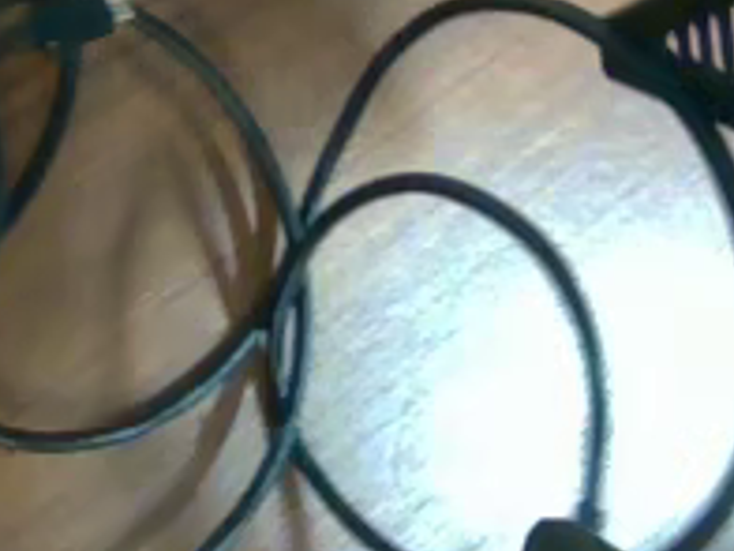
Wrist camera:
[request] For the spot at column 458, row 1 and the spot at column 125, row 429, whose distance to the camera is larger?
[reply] The spot at column 458, row 1
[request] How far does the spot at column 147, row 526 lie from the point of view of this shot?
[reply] 13.5 inches
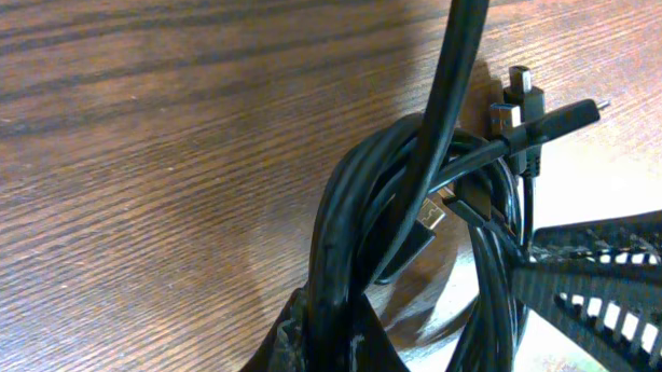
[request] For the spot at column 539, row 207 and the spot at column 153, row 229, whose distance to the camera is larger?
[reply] The spot at column 539, row 207
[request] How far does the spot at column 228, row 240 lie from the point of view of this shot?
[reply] 4.6 inches
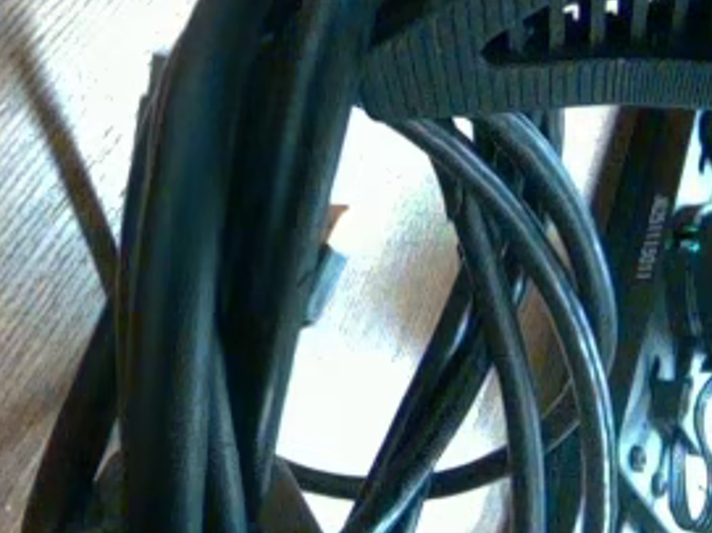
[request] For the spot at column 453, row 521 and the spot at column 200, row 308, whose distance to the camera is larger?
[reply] The spot at column 453, row 521
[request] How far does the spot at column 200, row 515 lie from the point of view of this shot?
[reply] 2.8 inches
